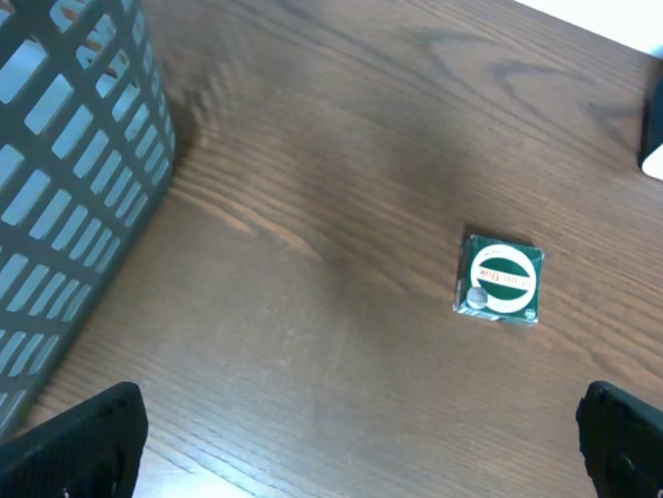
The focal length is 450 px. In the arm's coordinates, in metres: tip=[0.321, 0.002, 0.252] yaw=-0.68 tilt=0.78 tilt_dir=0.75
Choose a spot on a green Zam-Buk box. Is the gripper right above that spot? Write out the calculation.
Green Zam-Buk box: at (500, 264)
Where the gripper would land: (306, 399)
Gap right in the picture ≈ 0.151 m
Gap up in the picture ≈ 0.106 m
Picture right, in the arm's axes = (cos(yaw), sin(yaw)) = (cos(-0.68), sin(-0.68)) = (0.778, -0.629)
Picture up, in the arm's axes = (-sin(yaw), cos(yaw)) = (0.629, 0.778)
Move = gap right × picture right + gap up × picture up = 0.151 × (0.778, -0.629) + 0.106 × (0.629, 0.778) = (0.184, -0.013) m
Goal = tip + move = (0.321, 0.002) + (0.184, -0.013) = (0.505, -0.011) m
Length of the move = √(0.184² + (-0.013)²) = 0.184 m
Lined up (within 0.02 m)? 0.184 ≥ 0.02, so no
